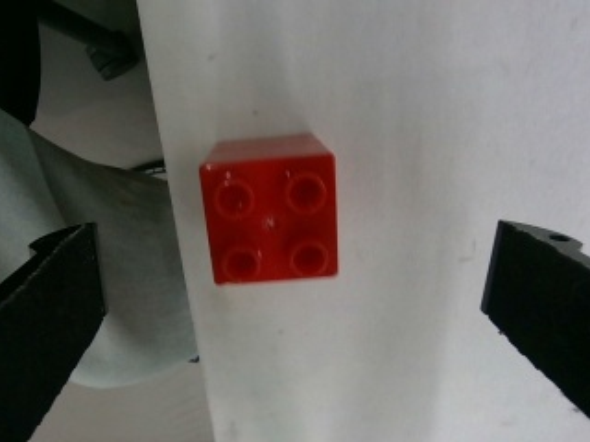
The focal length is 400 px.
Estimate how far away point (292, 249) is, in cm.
9.5
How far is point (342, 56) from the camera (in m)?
0.119
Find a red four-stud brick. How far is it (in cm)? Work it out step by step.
Location: (270, 209)
Edges: (206, 214), (336, 204)
Size in the image = sqrt((336 - 206)^2 + (214 - 204)^2) = 130 px
Physical size ≈ 3.1 cm
Distance from the camera = focal length * physical size / size in the image = 400 * 3.1 / 130 = 9.5 cm
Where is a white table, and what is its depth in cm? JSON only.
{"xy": [430, 111], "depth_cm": 12.5}
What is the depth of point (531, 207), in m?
0.136
